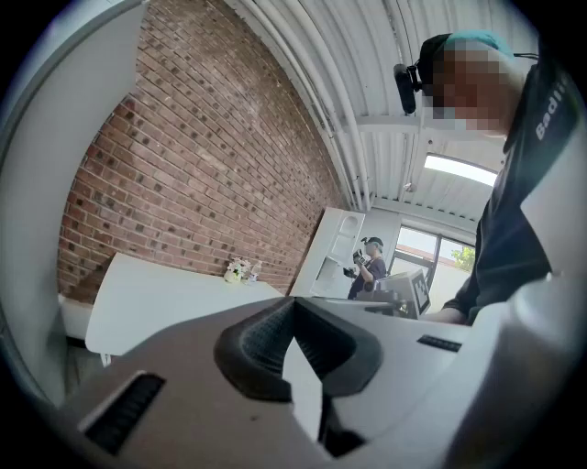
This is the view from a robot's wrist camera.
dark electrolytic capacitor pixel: No dark electrolytic capacitor visible
brick wall (x, y): <183, 165>
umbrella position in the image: No umbrella in view
distance from camera to the spot at pixel <217, 242>: 90.2 cm
camera range to the spot at pixel <420, 251>: 259.9 cm
